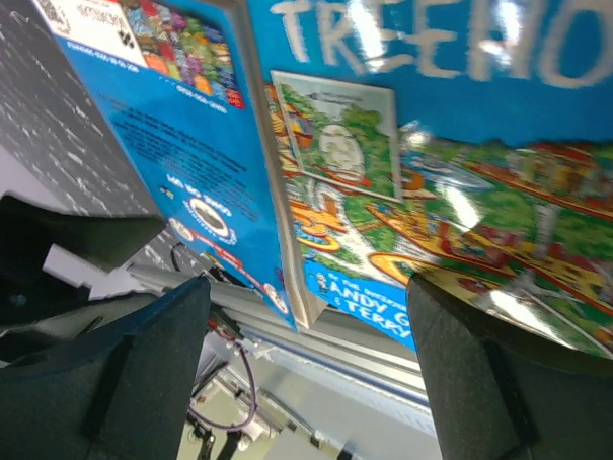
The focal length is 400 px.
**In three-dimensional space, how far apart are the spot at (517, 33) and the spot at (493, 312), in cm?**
8.9 centimeters.

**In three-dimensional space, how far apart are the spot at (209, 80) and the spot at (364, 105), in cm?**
5.6 centimeters.

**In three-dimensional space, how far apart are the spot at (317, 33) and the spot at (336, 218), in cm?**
6.9 centimeters.

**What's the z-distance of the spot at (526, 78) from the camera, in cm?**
7.2 centimeters.

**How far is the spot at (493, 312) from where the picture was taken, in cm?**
12.7 centimeters.

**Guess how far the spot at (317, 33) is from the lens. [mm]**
93 millimeters.

